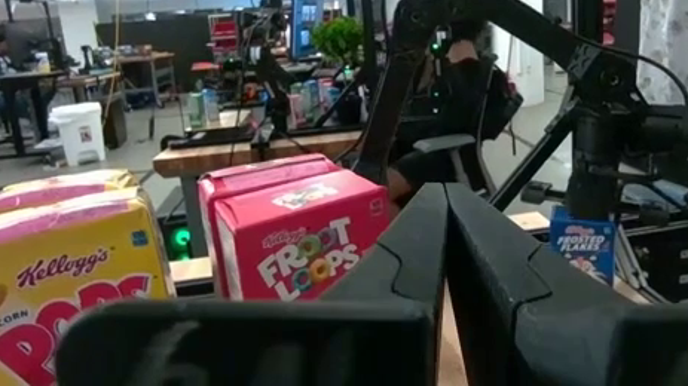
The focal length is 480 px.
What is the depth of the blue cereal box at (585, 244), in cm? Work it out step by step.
Real span ≈ 8.0 cm
Edges: (550, 233), (614, 253)
Span in pixels = √((614 − 550)² + (253 − 233)²) = 67 px
Depth = focal length × real span ÷ span in pixels = 480 × 8.0 ÷ 67 = 57.3 cm
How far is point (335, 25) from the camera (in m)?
1.982
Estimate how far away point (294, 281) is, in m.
0.212
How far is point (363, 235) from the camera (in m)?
0.227
